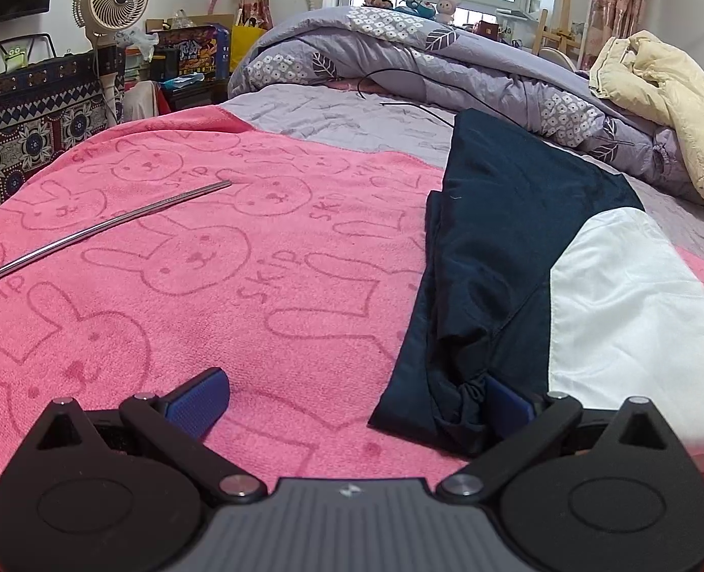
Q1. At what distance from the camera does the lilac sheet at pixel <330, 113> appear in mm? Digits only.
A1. 611

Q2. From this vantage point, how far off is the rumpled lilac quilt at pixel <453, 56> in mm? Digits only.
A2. 770

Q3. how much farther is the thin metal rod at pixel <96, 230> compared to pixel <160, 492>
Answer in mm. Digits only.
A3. 161

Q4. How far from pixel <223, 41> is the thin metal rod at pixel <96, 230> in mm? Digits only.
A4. 1887

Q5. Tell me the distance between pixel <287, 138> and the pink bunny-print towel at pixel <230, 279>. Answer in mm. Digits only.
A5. 304

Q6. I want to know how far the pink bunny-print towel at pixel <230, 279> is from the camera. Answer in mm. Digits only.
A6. 199

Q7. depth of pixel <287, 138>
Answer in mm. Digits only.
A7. 444

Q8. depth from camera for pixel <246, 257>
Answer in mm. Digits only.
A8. 218

